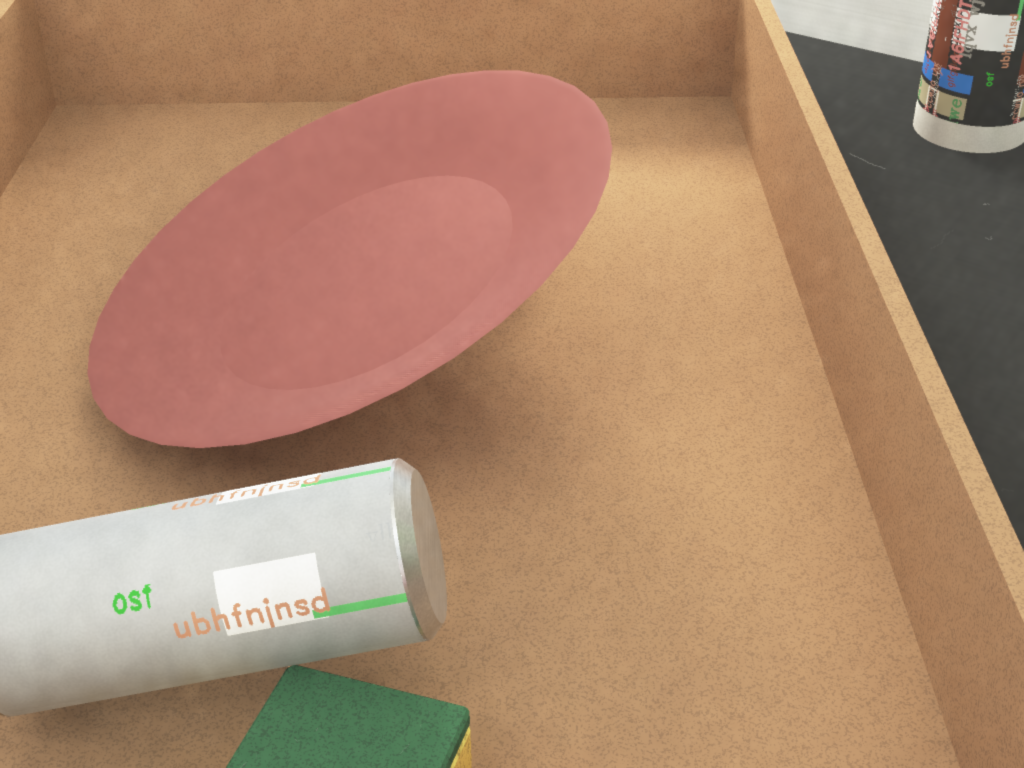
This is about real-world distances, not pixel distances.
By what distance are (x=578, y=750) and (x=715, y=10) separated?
0.480 meters

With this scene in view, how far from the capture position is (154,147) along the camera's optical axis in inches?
29.46

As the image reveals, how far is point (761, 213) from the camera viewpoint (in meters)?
0.682

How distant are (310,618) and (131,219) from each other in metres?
0.358

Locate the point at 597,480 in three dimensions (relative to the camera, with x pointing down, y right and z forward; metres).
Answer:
(0.036, 0.032, 0.516)

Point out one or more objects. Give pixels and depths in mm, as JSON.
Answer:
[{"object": "plate", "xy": [349, 258], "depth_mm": 584}]

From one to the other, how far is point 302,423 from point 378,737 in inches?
5.14

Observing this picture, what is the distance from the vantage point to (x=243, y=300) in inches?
23.35

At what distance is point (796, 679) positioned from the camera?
0.436m

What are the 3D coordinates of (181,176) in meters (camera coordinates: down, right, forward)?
(-0.107, -0.170, 0.720)

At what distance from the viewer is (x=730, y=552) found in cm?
48.4

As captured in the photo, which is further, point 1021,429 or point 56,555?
point 1021,429

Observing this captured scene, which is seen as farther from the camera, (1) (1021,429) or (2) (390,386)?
(1) (1021,429)

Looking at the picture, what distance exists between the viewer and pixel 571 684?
1.427 feet

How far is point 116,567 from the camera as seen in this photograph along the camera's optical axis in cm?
38.7

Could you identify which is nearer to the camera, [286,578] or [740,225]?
[286,578]

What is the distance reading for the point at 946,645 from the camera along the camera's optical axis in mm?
418

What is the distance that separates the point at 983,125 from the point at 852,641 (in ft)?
1.255
